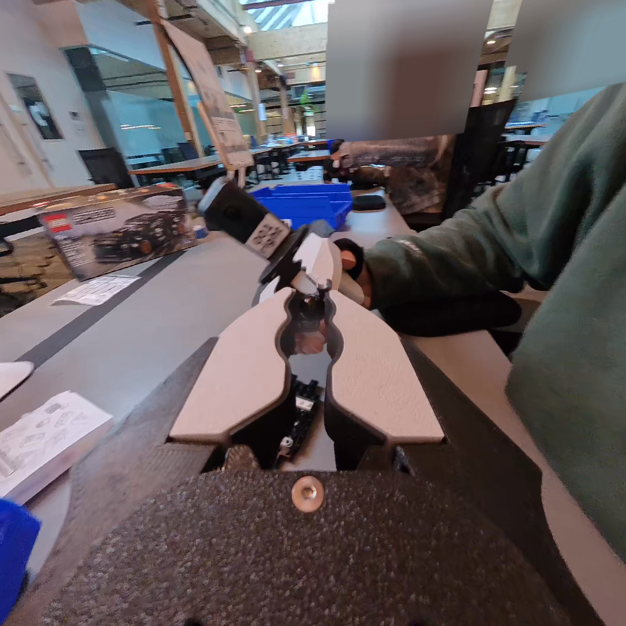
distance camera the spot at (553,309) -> ~213 mm
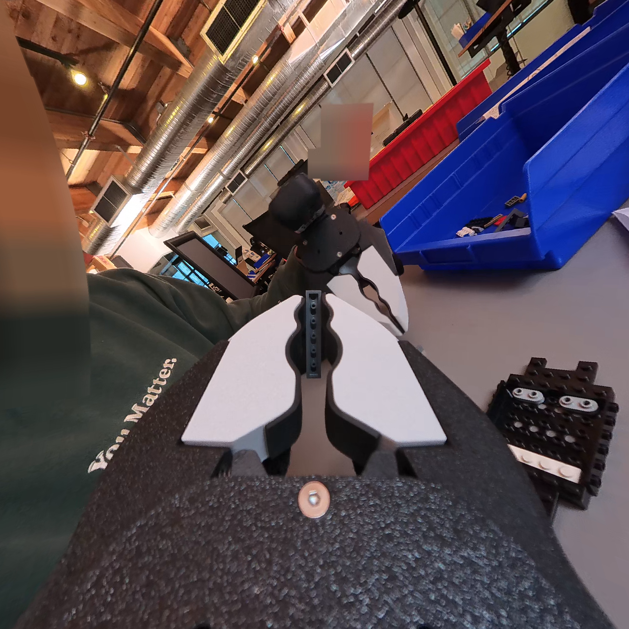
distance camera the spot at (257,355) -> ~89 mm
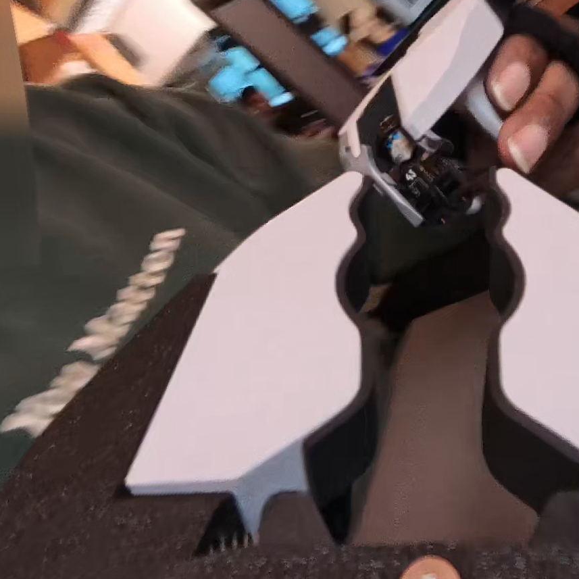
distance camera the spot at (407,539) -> ~258 mm
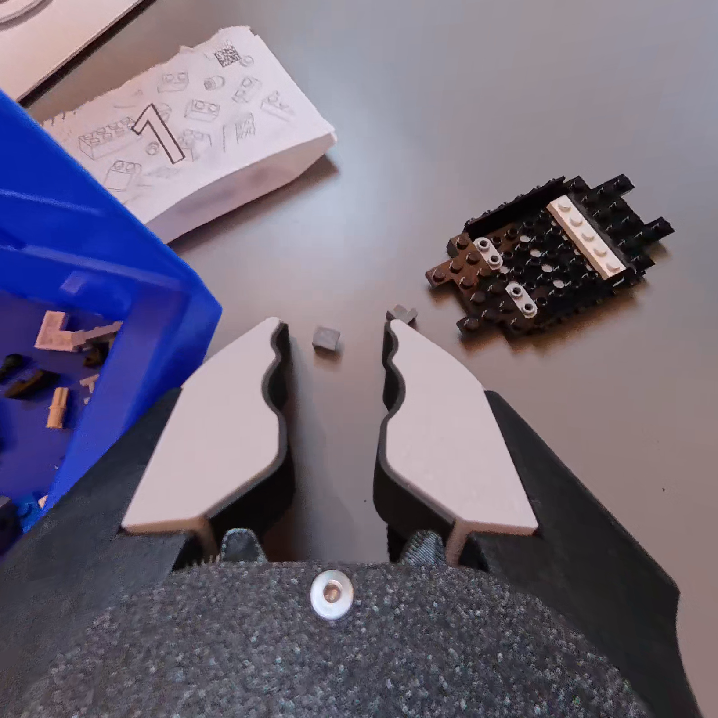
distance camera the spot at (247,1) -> ~191 mm
